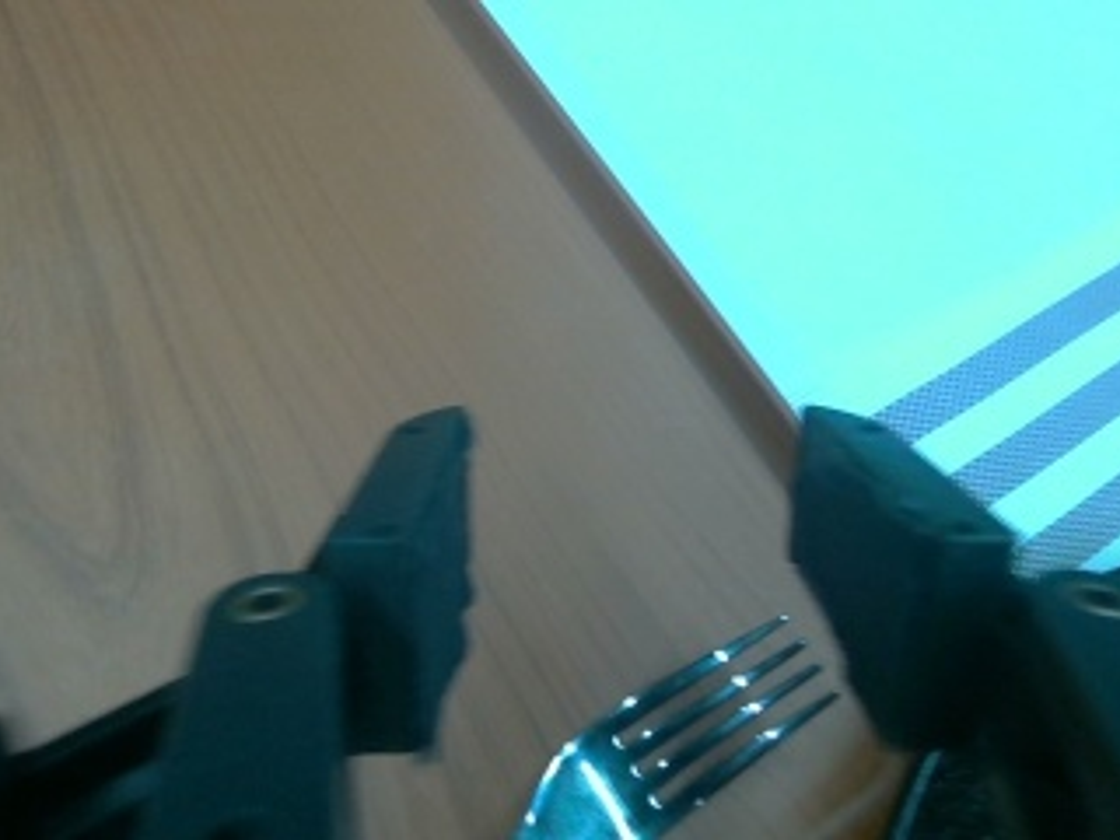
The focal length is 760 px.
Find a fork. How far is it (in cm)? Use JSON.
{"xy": [607, 796], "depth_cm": 15.3}
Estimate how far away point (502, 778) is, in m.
0.154
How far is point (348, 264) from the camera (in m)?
0.200
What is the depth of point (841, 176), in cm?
23.2
